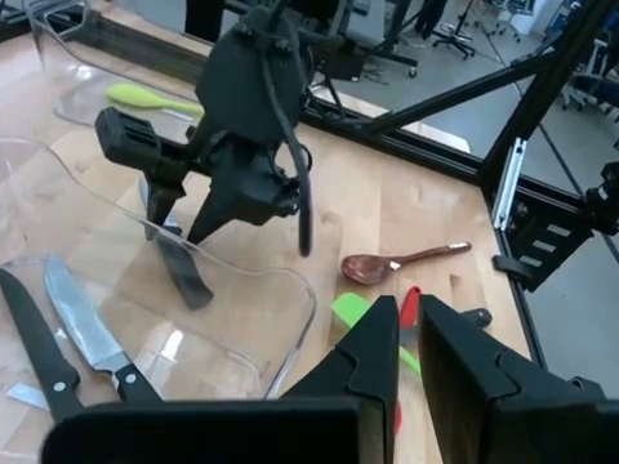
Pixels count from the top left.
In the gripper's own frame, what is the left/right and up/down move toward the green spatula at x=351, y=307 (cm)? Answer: Left by 2.3 centimetres, down by 13.4 centimetres.
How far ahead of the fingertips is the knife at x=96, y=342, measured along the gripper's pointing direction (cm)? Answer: 14.8 centimetres.
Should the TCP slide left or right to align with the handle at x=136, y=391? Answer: Left.
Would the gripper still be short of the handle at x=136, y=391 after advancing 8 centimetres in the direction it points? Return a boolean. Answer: True
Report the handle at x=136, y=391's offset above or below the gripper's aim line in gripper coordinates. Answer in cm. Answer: Down by 13.1 centimetres.
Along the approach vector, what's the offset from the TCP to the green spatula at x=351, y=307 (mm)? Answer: 238 millimetres.
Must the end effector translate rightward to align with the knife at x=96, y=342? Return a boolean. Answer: False
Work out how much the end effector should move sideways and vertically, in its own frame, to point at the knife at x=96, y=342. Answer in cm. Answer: Left by 19.7 centimetres, down by 11.2 centimetres.
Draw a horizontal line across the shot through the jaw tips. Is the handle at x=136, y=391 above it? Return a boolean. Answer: False.
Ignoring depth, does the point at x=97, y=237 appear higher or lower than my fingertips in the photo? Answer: Higher.
